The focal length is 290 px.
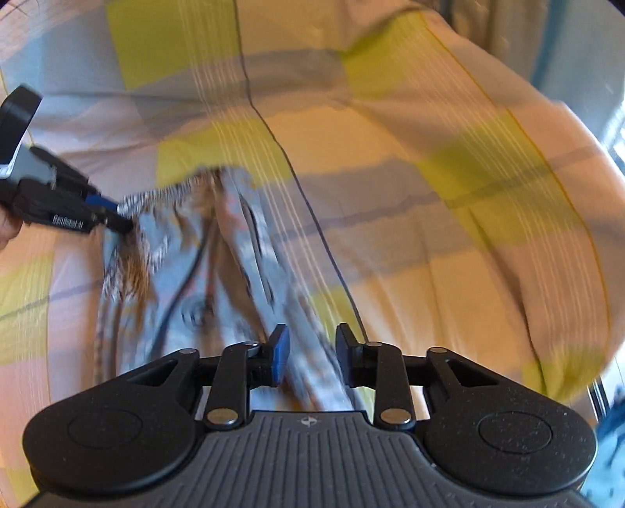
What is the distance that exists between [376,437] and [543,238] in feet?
0.996

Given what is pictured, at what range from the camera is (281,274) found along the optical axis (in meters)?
0.261

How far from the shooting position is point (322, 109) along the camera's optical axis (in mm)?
408

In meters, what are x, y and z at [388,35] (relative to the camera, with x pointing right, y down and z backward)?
(0.122, -0.362, -0.340)

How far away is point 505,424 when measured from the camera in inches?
1.86

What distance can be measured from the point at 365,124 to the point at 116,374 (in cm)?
43.9

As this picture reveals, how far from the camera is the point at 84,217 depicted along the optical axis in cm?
20.9

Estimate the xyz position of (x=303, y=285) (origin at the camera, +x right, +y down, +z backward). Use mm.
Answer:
(-6, 18, -274)

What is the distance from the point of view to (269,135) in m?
0.376

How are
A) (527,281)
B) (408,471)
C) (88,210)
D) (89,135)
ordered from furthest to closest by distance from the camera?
(89,135)
(527,281)
(88,210)
(408,471)

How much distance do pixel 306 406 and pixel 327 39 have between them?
503mm

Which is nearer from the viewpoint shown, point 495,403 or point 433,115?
point 495,403

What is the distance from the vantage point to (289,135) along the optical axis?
377 mm

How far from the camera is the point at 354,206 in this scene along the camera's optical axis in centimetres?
31.9

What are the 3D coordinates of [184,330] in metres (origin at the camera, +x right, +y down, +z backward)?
(-0.110, 0.056, -0.234)

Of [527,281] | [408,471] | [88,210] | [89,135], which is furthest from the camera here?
[89,135]

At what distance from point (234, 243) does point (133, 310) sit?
11.9 centimetres

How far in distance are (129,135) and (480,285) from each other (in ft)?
1.686

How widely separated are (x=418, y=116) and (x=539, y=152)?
0.167m

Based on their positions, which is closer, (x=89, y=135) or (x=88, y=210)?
(x=88, y=210)

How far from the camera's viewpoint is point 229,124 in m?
0.389

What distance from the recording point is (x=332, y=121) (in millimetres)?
392

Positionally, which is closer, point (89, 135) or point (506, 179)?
point (506, 179)
